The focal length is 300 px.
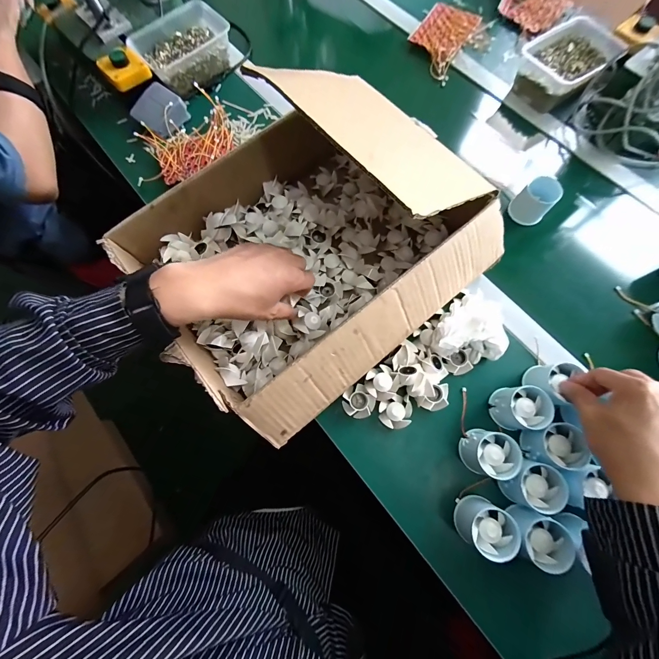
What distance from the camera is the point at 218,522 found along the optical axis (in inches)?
19.32

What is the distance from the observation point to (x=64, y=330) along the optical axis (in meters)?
0.243

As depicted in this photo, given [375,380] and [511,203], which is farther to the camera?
[511,203]

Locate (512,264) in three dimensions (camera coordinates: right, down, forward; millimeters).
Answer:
(320, -113, 522)

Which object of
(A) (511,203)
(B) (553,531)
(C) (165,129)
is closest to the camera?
(B) (553,531)

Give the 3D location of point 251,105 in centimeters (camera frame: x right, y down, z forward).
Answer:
(-16.5, -47.5, 63.3)

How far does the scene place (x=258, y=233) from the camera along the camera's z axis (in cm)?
45.0

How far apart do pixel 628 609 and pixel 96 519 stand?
96.5 cm

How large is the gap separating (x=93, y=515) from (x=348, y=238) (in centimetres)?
87.7

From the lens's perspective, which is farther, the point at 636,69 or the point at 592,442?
the point at 636,69

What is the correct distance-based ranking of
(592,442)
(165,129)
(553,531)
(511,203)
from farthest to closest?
1. (165,129)
2. (511,203)
3. (553,531)
4. (592,442)

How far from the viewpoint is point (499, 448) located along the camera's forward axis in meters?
0.361

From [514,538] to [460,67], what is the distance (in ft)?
2.651

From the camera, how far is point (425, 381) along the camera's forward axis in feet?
1.284

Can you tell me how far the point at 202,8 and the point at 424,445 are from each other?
0.893m

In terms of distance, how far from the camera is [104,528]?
729 millimetres

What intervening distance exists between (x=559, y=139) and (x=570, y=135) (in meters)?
0.021

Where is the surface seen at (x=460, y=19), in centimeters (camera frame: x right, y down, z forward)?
(28.4, -66.9, 64.5)

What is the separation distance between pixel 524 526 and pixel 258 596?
0.342 metres

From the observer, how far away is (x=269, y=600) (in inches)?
15.50

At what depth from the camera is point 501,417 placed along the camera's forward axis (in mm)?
388

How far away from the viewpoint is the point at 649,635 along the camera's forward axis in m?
0.227

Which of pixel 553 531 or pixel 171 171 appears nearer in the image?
pixel 553 531
